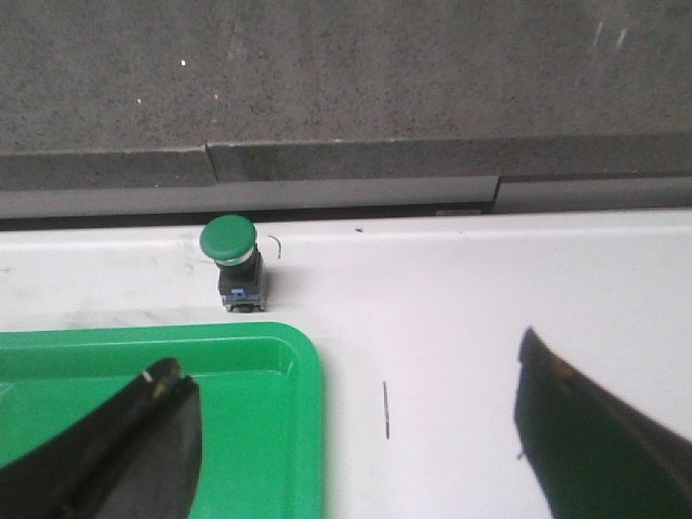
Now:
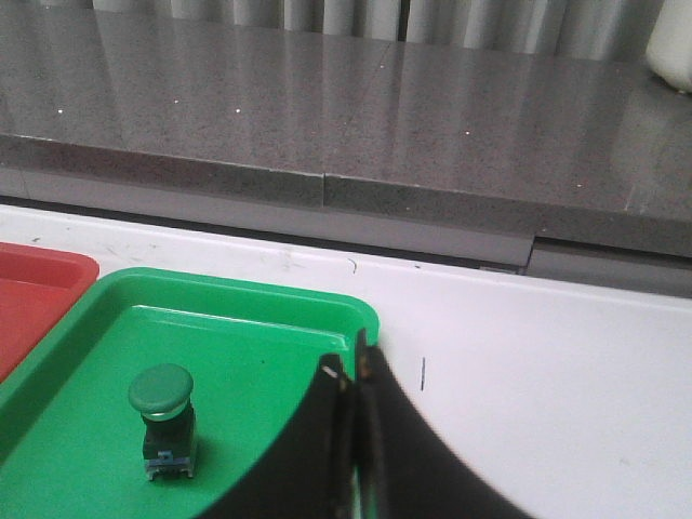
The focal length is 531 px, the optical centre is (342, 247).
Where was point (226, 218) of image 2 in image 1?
[93, 211]
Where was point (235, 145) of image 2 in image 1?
[70, 110]
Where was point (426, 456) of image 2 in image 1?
on the gripper
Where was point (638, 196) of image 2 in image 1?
[633, 96]
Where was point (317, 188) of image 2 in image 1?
[201, 164]
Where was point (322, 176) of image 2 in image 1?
[204, 149]
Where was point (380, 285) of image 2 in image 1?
[314, 273]
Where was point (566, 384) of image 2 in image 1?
hidden
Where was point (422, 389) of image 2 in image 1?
[387, 437]
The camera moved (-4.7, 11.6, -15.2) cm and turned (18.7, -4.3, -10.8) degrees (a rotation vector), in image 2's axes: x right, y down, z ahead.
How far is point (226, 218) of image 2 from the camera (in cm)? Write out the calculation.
Same point in image 1: (93, 211)
Lens distortion: small
Corrected for the turn = (93, 211) rotated by (-18.7, 4.3, 10.8) degrees = (131, 342)
Disparity in y = 342 − 218 = 124 px
Pixels from centre = 342 − 247 = 95 px
Depth = (focal length × move down − pixels from centre × move ahead) / disparity = (531 × 11.6 − 95 × (-15.2)) / 124 = (6159.6 − (-1444)) / 124 = 7603.6 / 124 = 61.3 cm
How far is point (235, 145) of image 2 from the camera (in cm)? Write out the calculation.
Same point in image 1: (70, 110)
Lens distortion: small
Corrected for the turn = (70, 110) rotated by (-18.7, 4.3, 10.8) degrees = (141, 246)
Disparity in y = 246 − 145 = 101 px
Pixels from centre = 246 − 247 = -1 px
Depth = (focal length × move down − pixels from centre × move ahead) / disparity = (531 × 11.6 − (-1) × (-15.2)) / 101 = (6159.6 − 15.2) / 101 = 6144.4 / 101 = 60.8 cm
